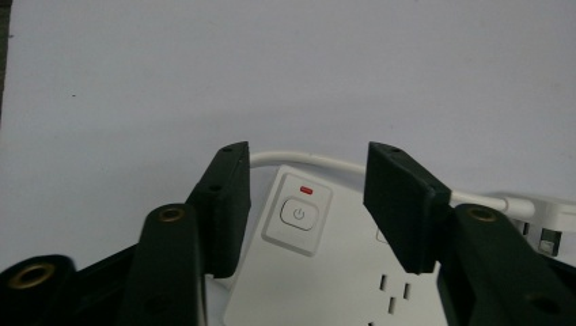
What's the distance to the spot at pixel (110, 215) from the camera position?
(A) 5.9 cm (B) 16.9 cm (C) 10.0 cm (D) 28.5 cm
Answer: B
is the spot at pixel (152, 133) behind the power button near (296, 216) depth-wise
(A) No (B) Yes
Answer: B
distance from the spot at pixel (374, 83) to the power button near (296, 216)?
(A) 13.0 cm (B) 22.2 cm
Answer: A
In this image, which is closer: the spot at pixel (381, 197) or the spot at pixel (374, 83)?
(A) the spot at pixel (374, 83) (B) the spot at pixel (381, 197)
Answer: B
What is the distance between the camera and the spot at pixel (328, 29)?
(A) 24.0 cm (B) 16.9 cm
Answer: A
